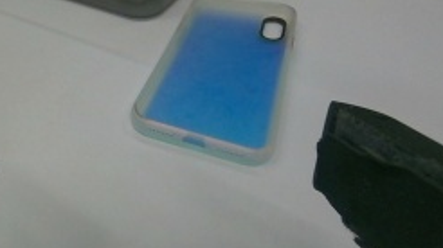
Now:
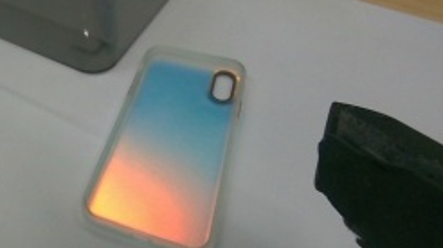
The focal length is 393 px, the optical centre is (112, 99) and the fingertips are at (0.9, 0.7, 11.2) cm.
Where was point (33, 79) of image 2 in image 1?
[81, 26]
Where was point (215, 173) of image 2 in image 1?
[270, 95]
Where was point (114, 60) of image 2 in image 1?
[161, 9]
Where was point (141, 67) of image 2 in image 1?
[188, 13]
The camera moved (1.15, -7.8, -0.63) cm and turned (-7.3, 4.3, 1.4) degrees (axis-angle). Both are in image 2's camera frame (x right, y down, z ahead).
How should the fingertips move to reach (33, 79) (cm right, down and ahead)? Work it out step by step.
In image 1: (81, 26)
Lens distortion: small
Corrected for the turn = (81, 26) rotated by (7.3, -4.3, -1.4) degrees = (47, -27)
Shift in y = -27 - 79 = -106 px
Pixels from centre = -27 - 99 = -126 px
Depth = (focal length * move down - pixels from centre * move ahead) / shift = (393 * (-7.8) - (-126) * (-0.63)) / (-106) = (-3065.4 - 79.38) / (-106) = -3144.78 / (-106) = 29.7 cm
Right of the camera = (x - centre x) * depth / focal length = (33 - 112) * 29.7 / 393 = -6.0 cm
Down from the camera = (y - centre y) * depth / focal length = (79 - 99) * 29.7 / 393 = -1.5 cm
Offset = (right, down, depth) - fingertips = (-6.0, -1.5, 29.7) - (0.9, 0.7, 11.2) = (-6.9, -2.2, 18.5) cm
Would closing now pinch that exact spot? no
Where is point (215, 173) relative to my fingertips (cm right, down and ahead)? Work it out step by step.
In image 1: (270, 95)
Lens distortion: small
Corrected for the turn = (270, 95) rotated by (7.3, -4.3, -1.4) degrees = (237, 42)
Shift in y = 42 - 173 = -131 px
Pixels from centre = 42 - 99 = -57 px
Depth = (focal length * move down - pixels from centre * move ahead) / shift = (393 * (-7.8) - (-57) * (-0.63)) / (-131) = (-3065.4 - 35.91) / (-131) = -3101.31 / (-131) = 23.7 cm
Right of the camera = (x - centre x) * depth / focal length = (215 - 112) * 23.7 / 393 = 6.2 cm
Down from the camera = (y - centre y) * depth / focal length = (173 - 99) * 23.7 / 393 = 4.5 cm
Offset = (right, down, depth) - fingertips = (6.2, 4.5, 23.7) - (0.9, 0.7, 11.2) = (5.3, 3.8, 12.5) cm
Would closing now pinch that exact spot? no
